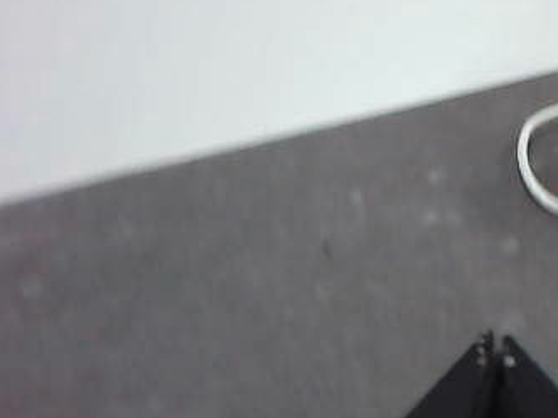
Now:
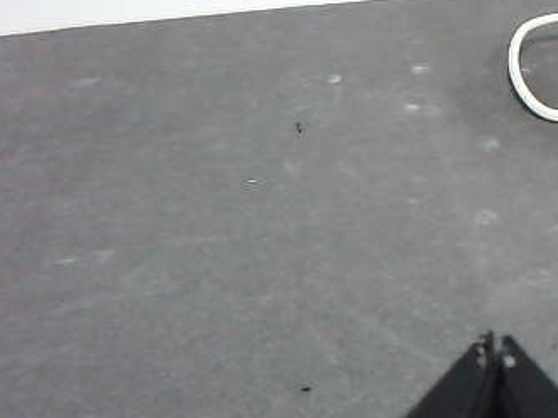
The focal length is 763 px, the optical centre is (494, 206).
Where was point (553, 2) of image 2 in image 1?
[556, 93]
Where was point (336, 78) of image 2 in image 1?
[357, 196]
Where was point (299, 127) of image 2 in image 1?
[326, 251]
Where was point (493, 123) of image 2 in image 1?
[510, 223]
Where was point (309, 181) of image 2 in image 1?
[341, 305]
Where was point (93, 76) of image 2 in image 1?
[132, 224]
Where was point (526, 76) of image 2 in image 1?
[537, 172]
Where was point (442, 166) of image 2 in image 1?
[466, 273]
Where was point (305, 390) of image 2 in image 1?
out of view
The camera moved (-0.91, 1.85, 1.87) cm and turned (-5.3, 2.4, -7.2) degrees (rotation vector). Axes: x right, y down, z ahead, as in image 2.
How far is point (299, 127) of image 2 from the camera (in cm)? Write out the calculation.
Same point in image 1: (326, 251)
Lens distortion: small
With the camera's turn undone = (326, 251) rotated by (5.3, -2.4, 7.2) degrees = (292, 157)
Shift in y = 157 - 127 = 30 px
Pixels from centre = 157 - 206 = -49 px
Depth = (focal length * move down - pixels from centre * move ahead) / shift = (763 * 1.85 - (-49) * 1.87) / 30 = (1411.55 - (-91.63)) / 30 = 1503.18 / 30 = 50.1 cm
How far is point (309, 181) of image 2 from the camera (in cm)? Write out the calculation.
Same point in image 1: (341, 305)
Lens distortion: small
With the camera's turn undone = (341, 305) rotated by (5.3, -2.4, 7.2) degrees = (302, 213)
Shift in y = 213 - 181 = 32 px
Pixels from centre = 213 - 206 = 7 px
Depth = (focal length * move down - pixels from centre * move ahead) / shift = (763 * 1.85 - 7 * 1.87) / 32 = (1411.55 - 13.09) / 32 = 1398.46 / 32 = 43.7 cm
